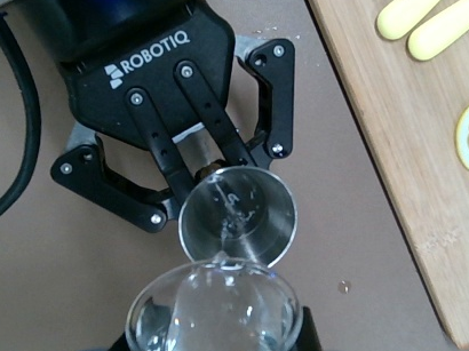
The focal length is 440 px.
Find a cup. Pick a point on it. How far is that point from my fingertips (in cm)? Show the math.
Where the fingertips would meet: at (228, 329), depth ≈ 16.4 cm
Cup: at (238, 216), depth ≈ 18.3 cm
Ahead = object depth − fingertip depth = 18.3 − 16.4 = 1.9 cm
Right of the fingertips ≈ 0.3 cm
Down from the fingertips ≈ -4.0 cm
Distance = √(ahead² + right² + down²) = √(1.9² + 0.3² + (-4.0)²) = 4.4 cm
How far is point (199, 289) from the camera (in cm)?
15.3
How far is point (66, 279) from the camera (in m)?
0.327
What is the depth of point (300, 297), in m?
0.340
